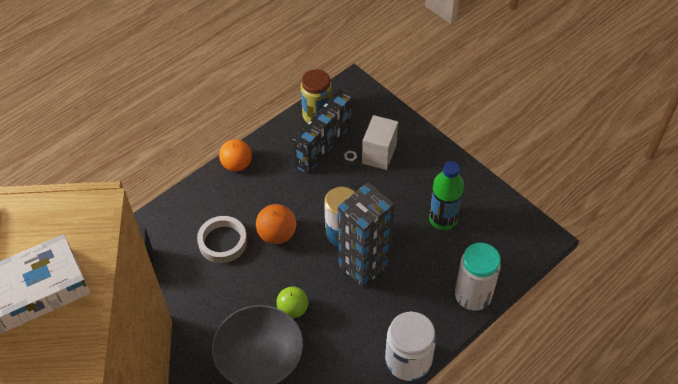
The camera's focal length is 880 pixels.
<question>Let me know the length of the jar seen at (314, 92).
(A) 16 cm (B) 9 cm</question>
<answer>B</answer>
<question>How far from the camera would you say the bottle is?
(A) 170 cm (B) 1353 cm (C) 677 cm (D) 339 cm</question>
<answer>A</answer>
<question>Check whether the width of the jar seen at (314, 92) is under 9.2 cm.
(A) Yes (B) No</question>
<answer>A</answer>
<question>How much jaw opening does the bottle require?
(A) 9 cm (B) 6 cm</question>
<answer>B</answer>
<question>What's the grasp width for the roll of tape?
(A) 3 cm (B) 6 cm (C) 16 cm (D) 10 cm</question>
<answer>D</answer>
